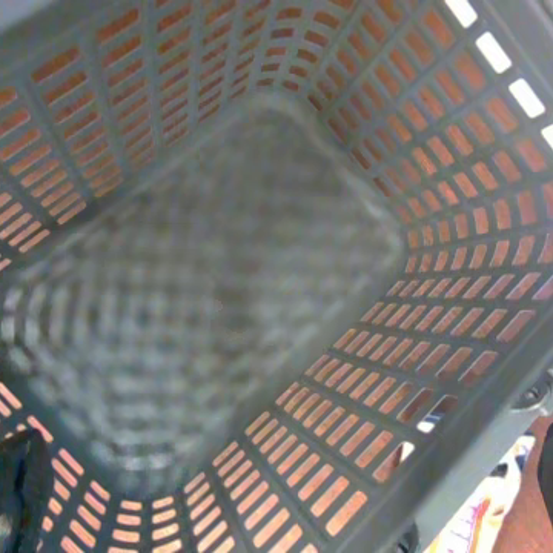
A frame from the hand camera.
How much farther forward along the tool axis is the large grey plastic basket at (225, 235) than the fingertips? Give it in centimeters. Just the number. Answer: 35.9
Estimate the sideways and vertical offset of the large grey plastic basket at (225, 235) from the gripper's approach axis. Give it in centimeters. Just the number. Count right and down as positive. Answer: -6.9, 9.6
